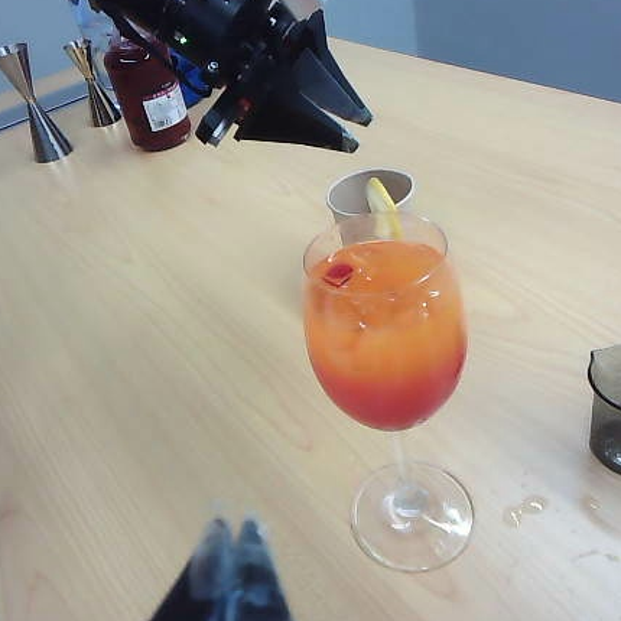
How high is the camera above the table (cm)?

About 36.5 cm.

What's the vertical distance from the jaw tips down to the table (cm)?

About 28.2 cm.

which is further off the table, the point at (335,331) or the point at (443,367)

The point at (335,331).

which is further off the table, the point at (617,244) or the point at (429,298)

The point at (429,298).

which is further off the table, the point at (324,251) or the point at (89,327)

The point at (324,251).

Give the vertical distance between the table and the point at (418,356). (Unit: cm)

About 16.6 cm.

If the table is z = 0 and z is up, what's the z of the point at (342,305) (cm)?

About 18.9 cm.

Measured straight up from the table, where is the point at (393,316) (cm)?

About 18.6 cm.

